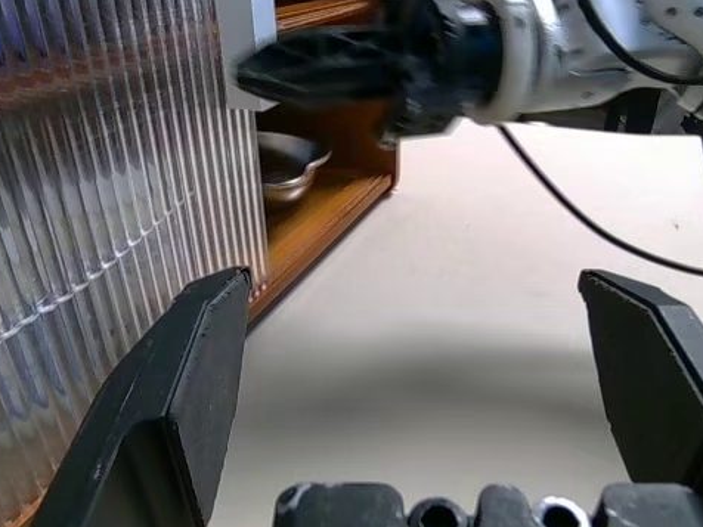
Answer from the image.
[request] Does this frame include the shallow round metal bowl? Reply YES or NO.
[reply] YES.
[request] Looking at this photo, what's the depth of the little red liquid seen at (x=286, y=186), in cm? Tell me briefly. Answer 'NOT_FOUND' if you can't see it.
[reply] NOT_FOUND
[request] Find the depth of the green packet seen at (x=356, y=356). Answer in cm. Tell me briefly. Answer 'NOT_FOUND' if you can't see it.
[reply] NOT_FOUND
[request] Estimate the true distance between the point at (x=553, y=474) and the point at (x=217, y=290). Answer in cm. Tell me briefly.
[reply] Best guess: 21 cm.
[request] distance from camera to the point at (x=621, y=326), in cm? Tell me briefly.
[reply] About 9 cm.
